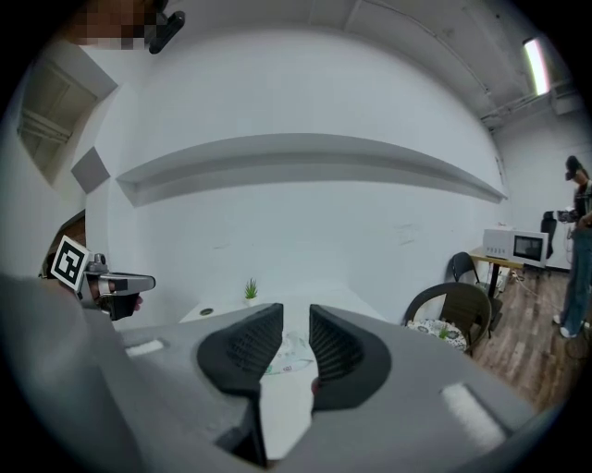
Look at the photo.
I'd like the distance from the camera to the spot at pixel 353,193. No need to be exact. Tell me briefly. About 696 millimetres.
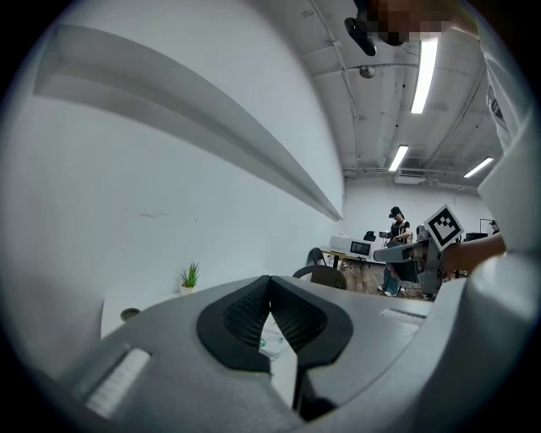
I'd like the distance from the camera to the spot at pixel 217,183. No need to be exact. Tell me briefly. About 530 millimetres.
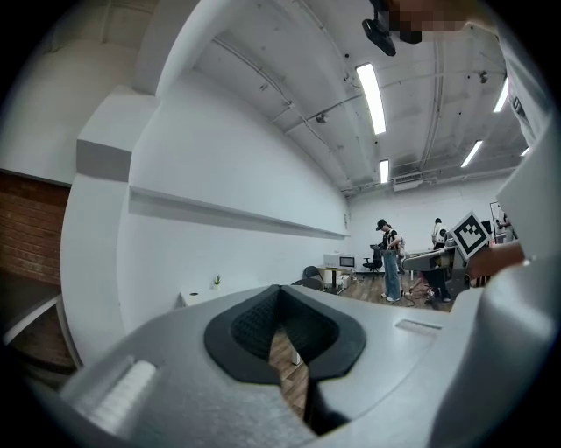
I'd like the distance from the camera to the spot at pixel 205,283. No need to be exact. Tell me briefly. About 1009 millimetres.
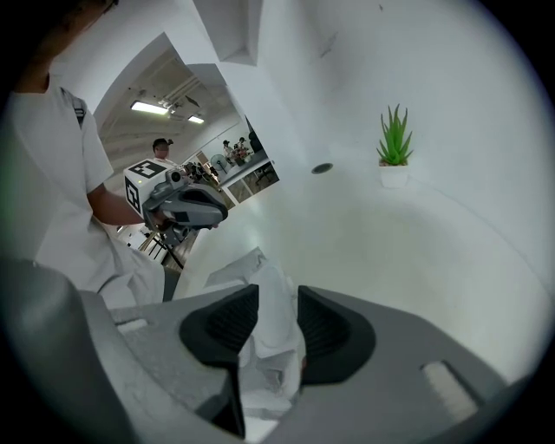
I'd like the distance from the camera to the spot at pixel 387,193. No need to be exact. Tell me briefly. About 189 millimetres.
